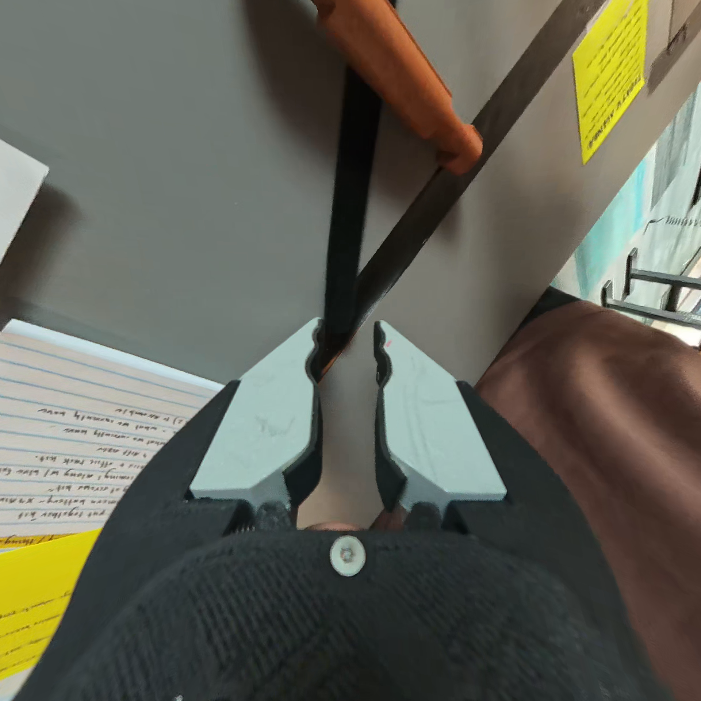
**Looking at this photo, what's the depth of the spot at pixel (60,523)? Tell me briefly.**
Roughly 0.119 m from the viewpoint.

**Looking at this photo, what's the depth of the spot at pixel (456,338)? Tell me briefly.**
Roughly 0.228 m from the viewpoint.

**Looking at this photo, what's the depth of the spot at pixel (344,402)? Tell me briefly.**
Roughly 0.189 m from the viewpoint.

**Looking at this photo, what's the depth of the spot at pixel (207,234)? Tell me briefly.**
Roughly 0.111 m from the viewpoint.

